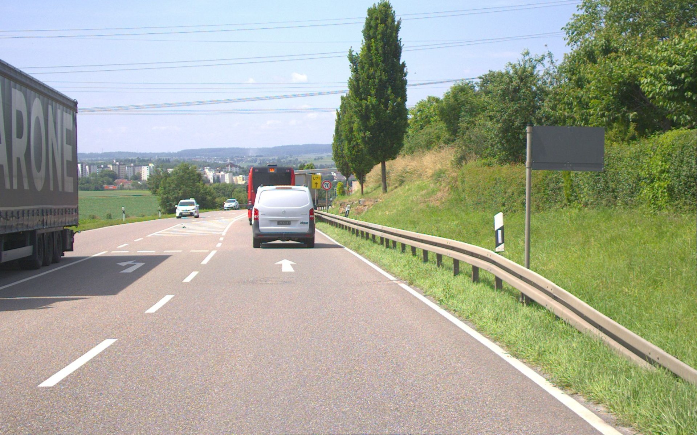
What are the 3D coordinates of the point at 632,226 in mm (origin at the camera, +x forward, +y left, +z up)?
(22611, -5209, -248)

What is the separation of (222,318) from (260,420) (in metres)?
7.14

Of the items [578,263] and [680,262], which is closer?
[680,262]

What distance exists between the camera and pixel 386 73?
68287 mm

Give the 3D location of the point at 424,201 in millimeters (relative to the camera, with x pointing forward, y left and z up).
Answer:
(53965, -3421, 527)

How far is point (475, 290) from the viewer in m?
18.0

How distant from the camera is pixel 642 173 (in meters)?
26.1

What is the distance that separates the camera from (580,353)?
10385 millimetres

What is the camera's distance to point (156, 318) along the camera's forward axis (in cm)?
1552

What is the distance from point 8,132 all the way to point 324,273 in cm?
668

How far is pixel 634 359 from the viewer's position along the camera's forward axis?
10344mm

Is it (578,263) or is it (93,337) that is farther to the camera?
(578,263)

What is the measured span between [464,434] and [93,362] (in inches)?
179

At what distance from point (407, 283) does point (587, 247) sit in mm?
3398

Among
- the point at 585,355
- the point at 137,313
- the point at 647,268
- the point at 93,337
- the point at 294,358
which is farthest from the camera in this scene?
the point at 647,268

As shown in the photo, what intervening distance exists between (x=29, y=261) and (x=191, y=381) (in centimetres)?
1778

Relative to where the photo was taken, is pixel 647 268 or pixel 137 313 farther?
pixel 647 268

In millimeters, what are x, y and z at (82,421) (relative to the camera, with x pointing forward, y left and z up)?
(8520, 1806, -1419)

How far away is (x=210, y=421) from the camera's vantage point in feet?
27.4

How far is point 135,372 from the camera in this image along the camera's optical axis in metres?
10.9

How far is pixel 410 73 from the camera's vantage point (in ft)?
226

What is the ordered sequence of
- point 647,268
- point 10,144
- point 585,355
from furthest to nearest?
point 10,144 → point 647,268 → point 585,355

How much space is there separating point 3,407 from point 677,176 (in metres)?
16.5
